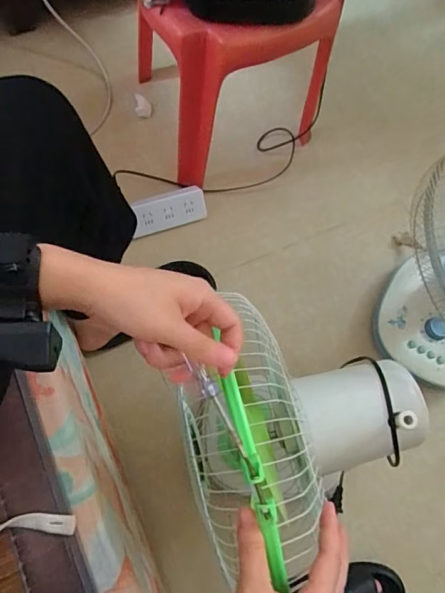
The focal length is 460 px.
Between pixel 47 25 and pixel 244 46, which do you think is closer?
pixel 244 46

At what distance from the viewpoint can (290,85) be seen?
0.995m

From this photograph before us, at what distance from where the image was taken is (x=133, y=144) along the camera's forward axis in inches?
37.79

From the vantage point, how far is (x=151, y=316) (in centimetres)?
31.1

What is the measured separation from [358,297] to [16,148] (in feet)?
2.135

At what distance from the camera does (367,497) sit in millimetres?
779

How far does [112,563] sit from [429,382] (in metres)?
0.629

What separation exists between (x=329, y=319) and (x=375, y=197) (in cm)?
28.9

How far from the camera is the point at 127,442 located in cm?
77.6

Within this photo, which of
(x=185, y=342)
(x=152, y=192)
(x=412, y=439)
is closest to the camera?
(x=185, y=342)

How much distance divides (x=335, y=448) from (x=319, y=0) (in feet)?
2.093

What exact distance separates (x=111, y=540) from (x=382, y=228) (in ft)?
2.484

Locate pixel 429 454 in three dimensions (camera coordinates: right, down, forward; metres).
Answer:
(0.351, 0.270, 0.815)

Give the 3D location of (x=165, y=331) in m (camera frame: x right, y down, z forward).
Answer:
(-0.040, 0.024, 0.314)

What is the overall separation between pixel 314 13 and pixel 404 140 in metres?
0.422

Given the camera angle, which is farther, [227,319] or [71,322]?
[71,322]

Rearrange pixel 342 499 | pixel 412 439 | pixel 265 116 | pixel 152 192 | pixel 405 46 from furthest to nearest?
pixel 405 46, pixel 265 116, pixel 152 192, pixel 342 499, pixel 412 439

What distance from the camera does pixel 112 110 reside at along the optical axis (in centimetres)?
98.1

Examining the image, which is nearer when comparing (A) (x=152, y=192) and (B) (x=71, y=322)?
(B) (x=71, y=322)

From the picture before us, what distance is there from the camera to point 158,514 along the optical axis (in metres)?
0.740

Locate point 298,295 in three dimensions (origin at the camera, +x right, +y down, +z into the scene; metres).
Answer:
(0.142, -0.003, 0.874)

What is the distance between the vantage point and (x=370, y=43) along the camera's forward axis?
108.7 centimetres

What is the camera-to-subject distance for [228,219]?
912 mm
